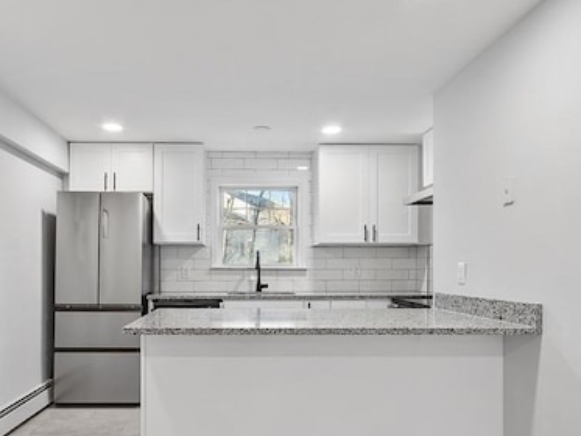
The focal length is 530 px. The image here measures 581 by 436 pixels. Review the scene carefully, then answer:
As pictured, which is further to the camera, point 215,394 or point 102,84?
point 102,84

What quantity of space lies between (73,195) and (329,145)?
2265 millimetres

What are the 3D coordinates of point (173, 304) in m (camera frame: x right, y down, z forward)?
(-1.00, 0.74, 4.44)

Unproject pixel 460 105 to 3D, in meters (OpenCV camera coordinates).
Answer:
(0.94, -0.63, 3.15)

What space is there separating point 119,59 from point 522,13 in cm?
199

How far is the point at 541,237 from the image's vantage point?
7.57 ft

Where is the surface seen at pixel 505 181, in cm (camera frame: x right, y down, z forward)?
(99, -16, 260)

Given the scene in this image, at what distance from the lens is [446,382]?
8.19 feet

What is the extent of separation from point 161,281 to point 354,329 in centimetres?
322

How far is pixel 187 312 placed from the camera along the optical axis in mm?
2774

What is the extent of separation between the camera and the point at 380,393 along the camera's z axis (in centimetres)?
245

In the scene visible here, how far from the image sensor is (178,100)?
3.60 m

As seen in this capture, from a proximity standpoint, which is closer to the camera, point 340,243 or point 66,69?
point 66,69

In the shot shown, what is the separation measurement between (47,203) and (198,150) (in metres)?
1.38

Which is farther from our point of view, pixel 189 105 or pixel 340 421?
pixel 189 105

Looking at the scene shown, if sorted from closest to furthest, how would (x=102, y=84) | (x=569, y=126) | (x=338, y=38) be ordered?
(x=569, y=126) < (x=338, y=38) < (x=102, y=84)

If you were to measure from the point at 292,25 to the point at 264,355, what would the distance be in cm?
155

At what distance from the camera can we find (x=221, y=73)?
3142 mm

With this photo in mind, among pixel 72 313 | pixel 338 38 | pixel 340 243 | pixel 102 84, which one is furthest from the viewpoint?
pixel 340 243

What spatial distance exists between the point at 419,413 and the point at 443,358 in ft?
0.90

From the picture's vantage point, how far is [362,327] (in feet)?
7.36

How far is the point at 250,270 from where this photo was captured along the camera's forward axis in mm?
5155

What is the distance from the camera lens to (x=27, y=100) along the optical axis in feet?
11.6
